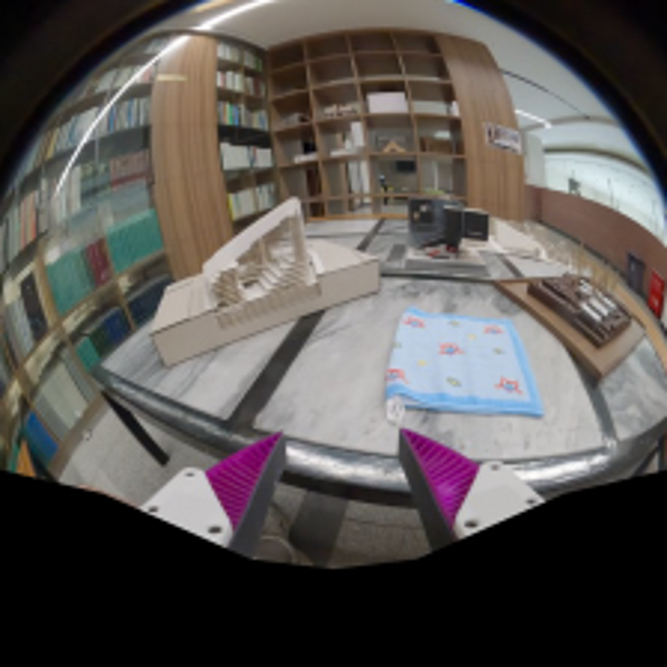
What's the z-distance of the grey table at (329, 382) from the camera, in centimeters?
The depth of the grey table at (329, 382) is 39.6 centimeters.
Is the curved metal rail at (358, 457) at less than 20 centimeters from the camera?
no
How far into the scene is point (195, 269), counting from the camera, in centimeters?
The z-distance from the camera to point (195, 269) is 172.7 centimeters.
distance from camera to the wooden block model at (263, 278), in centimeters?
The range from the camera to the wooden block model at (263, 278) is 56.9 centimeters.
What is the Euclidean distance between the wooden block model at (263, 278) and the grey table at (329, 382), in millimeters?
The real-world distance between the wooden block model at (263, 278) and the grey table at (329, 382) is approximately 305 millimeters.
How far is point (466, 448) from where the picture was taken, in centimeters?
Point (466, 448) appears at a camera distance of 26.4 centimeters.
